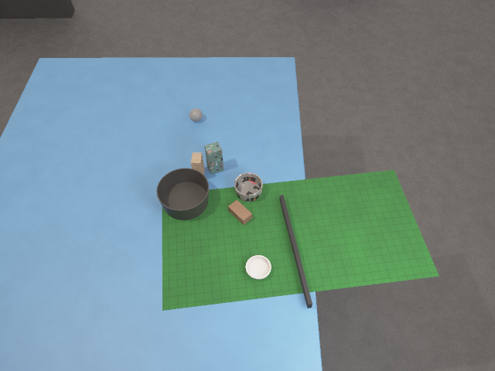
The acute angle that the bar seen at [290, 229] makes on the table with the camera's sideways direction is 81 degrees.
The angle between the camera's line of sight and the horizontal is 54 degrees.
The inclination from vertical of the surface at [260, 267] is 90 degrees.
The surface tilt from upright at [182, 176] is 7 degrees.
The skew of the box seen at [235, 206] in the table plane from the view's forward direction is 41 degrees.
